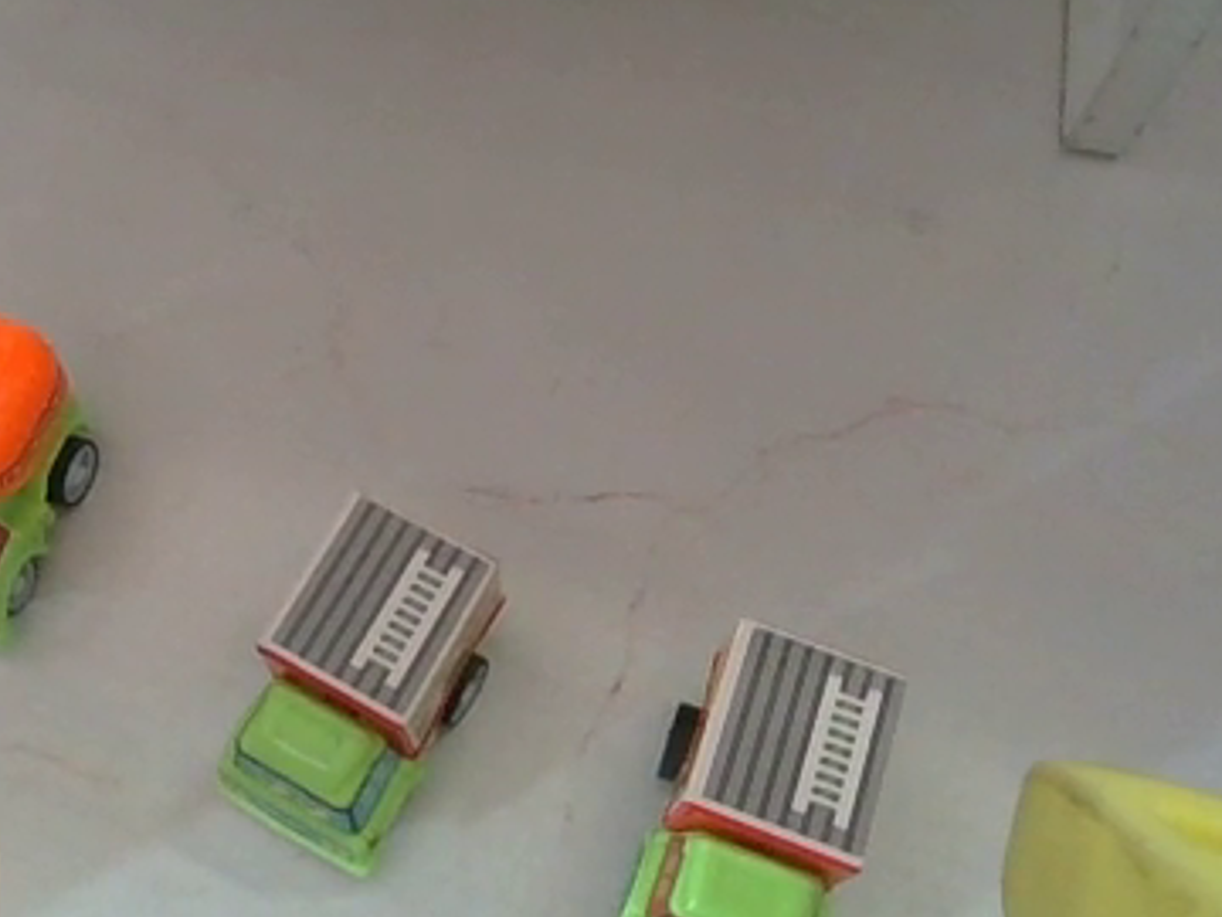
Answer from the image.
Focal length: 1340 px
Question: How far should the jaws open to grab the grey-striped roof @ column 802, row 718? Reply in plain English.
Answer: 2.5 cm

Question: Where along the depth axis is the grey-striped roof @ column 802, row 718, counting from the camera? Reply in plain English.
Answer: It's roughly 18.9 cm from the lens.

